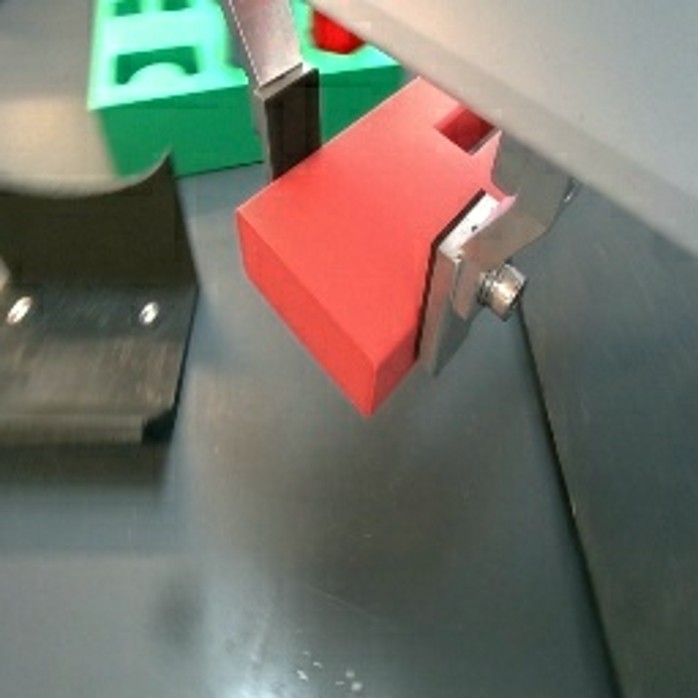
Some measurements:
The point at (554, 565) has a depth from the camera of 203 millimetres.
Between the point at (483, 653) and the point at (115, 268), the one closer to the camera is the point at (483, 653).
Taking depth into account, the point at (554, 565) and the point at (453, 538) are 49 millimetres apart.
The point at (443, 650) has a depth from the camera of 185 millimetres.
From the viewpoint of this photo, the point at (453, 538) is 208 millimetres away.
The distance between the lens and the point at (385, 129) is 168 millimetres.
